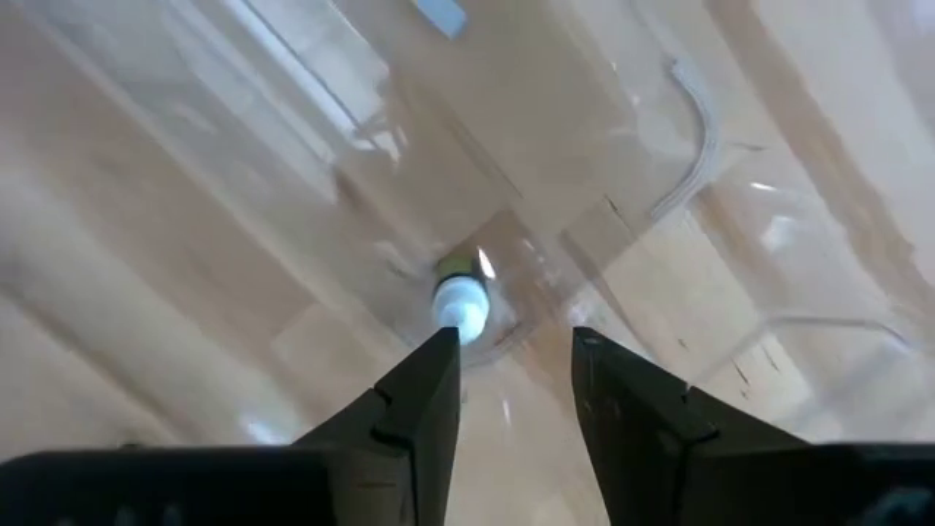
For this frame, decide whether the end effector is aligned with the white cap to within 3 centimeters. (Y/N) Y
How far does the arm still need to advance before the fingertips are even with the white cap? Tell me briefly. 3.7 centimeters forward.
